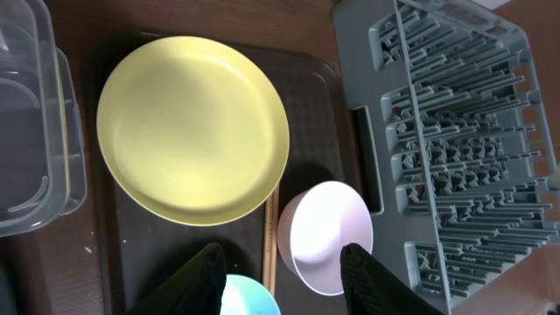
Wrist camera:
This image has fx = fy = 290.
From the wrist camera view, how far is the white bowl at [325, 219] from the fingertips? In mm, please. Use a full sentence.
From the end effector fingertips to the white bowl at [325, 219] it is 266 millimeters.
Operator question: is the black rectangular tray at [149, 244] on the right of the gripper? Yes or no?
no
What's the forward offset of the blue bowl at [248, 300] from the fingertips along the tool axis? In mm, please. Use a full sentence.
The fingertips would draw level with the blue bowl at [248, 300] after a forward move of 114 millimeters.
